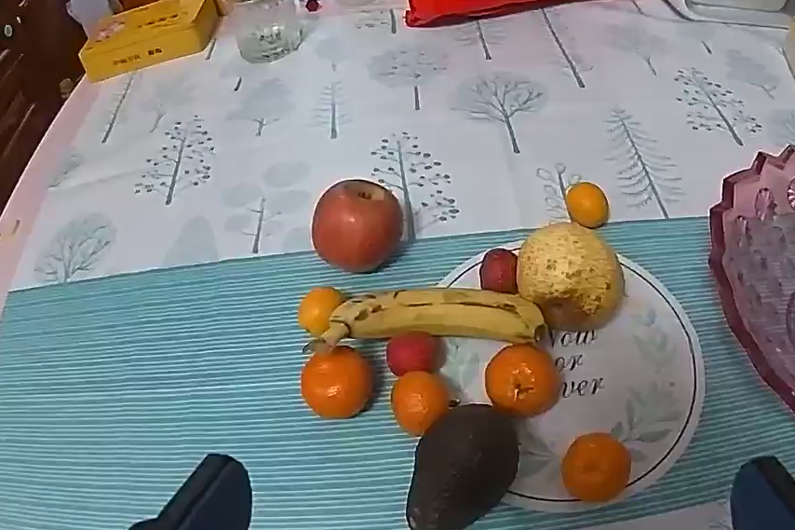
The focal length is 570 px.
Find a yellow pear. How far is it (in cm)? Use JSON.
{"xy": [570, 276], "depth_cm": 34.0}
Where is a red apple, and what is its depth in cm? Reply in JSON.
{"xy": [358, 224], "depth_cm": 38.1}
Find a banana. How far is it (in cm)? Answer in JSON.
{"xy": [442, 316], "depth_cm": 36.5}
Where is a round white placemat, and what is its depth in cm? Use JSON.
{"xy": [661, 376], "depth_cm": 37.3}
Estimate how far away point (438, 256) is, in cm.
42.9
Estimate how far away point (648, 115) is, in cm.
52.5
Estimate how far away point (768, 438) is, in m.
0.346
